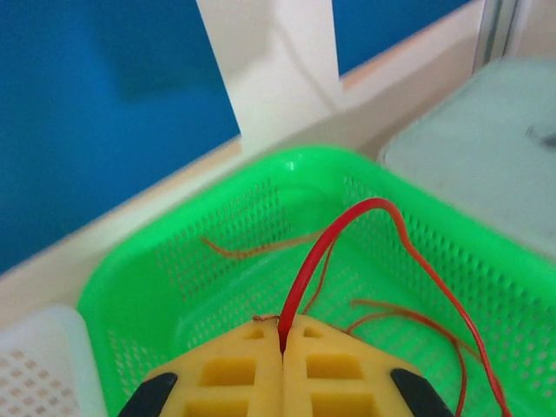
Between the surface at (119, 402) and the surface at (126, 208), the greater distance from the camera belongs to the surface at (126, 208).
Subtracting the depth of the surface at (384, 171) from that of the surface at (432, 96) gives 0.183 meters.
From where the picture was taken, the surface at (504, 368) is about 0.238 meters away.
